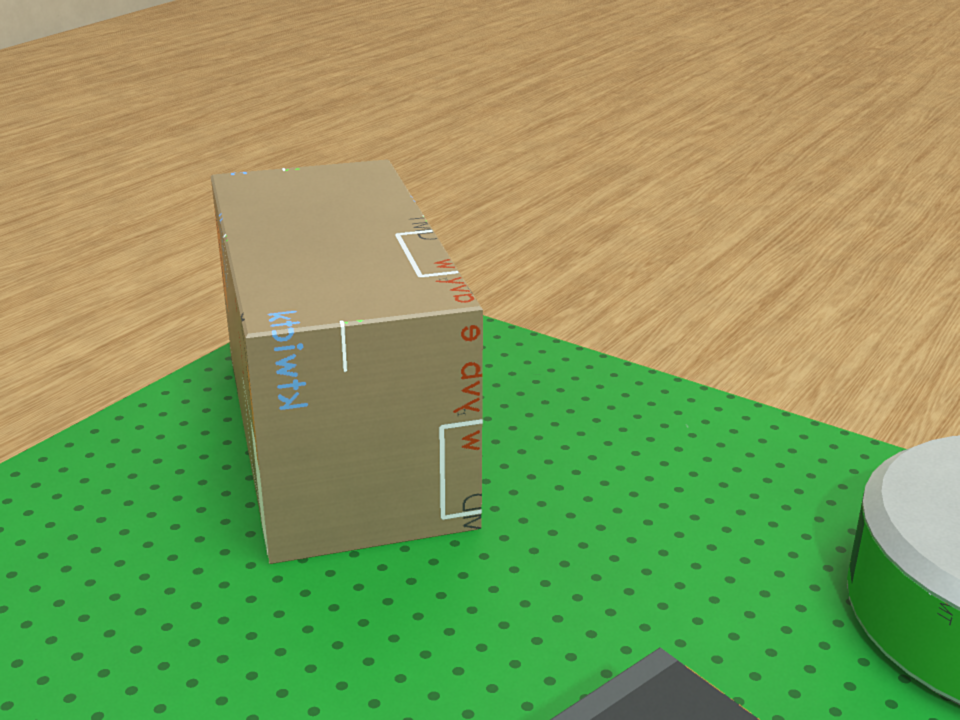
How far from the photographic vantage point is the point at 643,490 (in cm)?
36.2

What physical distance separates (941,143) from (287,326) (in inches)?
104.01

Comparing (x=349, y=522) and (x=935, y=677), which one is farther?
(x=349, y=522)

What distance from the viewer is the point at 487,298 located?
6.321 ft

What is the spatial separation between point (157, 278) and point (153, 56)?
5.053ft

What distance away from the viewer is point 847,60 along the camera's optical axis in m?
3.292

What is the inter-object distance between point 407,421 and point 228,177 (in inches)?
5.02

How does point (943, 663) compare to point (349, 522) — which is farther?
point (349, 522)

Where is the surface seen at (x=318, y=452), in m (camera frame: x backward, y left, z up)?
(-0.315, 0.044, -0.025)

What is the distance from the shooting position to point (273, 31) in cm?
356.6

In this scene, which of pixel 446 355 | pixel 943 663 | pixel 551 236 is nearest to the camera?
pixel 943 663

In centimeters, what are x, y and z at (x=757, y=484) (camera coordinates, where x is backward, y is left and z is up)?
(-36.5, -8.8, -3.9)

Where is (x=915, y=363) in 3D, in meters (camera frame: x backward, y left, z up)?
(-1.738, -0.655, -0.005)

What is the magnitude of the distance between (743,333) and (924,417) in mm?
320

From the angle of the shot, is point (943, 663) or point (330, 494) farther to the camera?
point (330, 494)

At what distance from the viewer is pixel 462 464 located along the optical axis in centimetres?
33.0

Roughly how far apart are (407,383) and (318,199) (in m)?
0.092

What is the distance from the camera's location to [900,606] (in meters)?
0.284

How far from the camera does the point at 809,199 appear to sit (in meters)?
2.333

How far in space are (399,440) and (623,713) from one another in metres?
0.117

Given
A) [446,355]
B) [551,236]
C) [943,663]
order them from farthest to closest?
[551,236] > [446,355] > [943,663]

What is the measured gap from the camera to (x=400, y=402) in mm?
315

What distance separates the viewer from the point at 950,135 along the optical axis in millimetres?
2698
